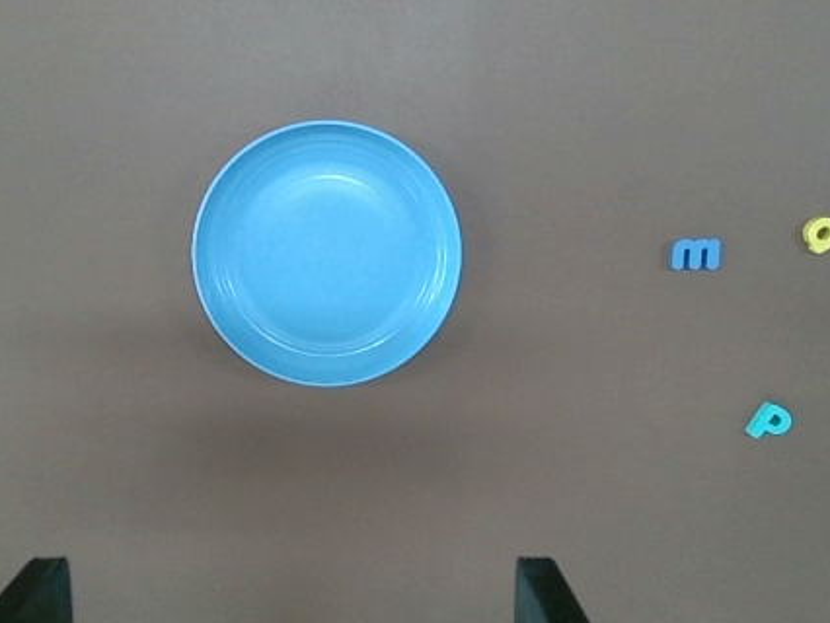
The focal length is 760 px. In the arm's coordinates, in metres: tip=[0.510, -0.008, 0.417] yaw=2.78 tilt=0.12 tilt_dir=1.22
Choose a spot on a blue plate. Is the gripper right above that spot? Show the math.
Blue plate: at (326, 252)
Going straight down, the gripper lands at: (328, 257)
Gap right in the image ≈ -0.001 m
Gap up in the image ≈ 0.004 m
Image right, in the arm's axes = (cos(yaw), sin(yaw)) = (cos(2.78), sin(2.78)) = (-0.935, 0.354)
Image up, in the arm's axes = (-sin(yaw), cos(yaw)) = (-0.354, -0.935)
Move = gap right × image right + gap up × image up = -0.001 × (-0.935, 0.354) + 0.004 × (-0.354, -0.935) = (0.000, -0.004) m
Target = tip + move = (0.510, -0.008) + (0.000, -0.004) = (0.510, -0.012) m
Length of the move = √(0.000² + (-0.004)²) = 0.004 m
Lined up (within 0.02 m)? 0.004 < 0.02, so yes
